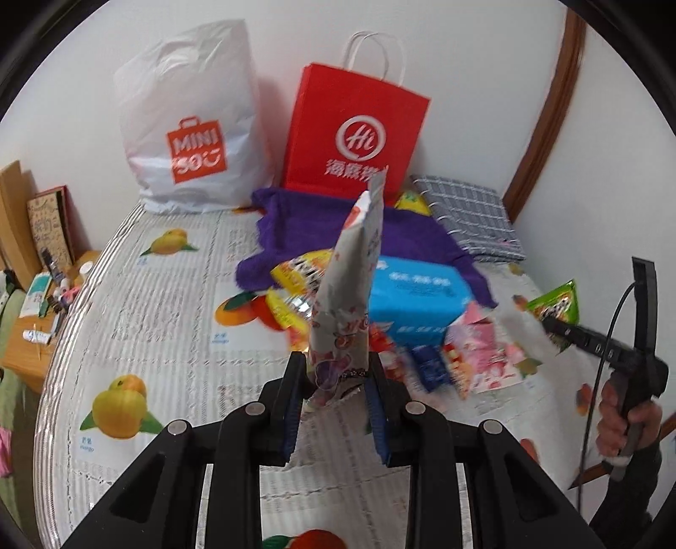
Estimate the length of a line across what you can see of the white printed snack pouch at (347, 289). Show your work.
True size: about 1.6 cm
Edges: (319, 286), (369, 292)
Size in pixels = sqrt((369 - 319)^2 + (292 - 286)^2) = 50 px
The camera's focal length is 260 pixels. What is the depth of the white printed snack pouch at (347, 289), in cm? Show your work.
Depth = focal length * true size / size in pixels = 260 * 1.6 / 50 = 8.3 cm
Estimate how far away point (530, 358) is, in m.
0.311
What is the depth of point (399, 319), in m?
0.244
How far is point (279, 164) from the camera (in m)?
0.480
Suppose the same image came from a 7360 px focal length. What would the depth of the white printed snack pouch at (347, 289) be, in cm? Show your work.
Depth = focal length * true size / size in pixels = 7360 * 1.6 / 50 = 235.5 cm
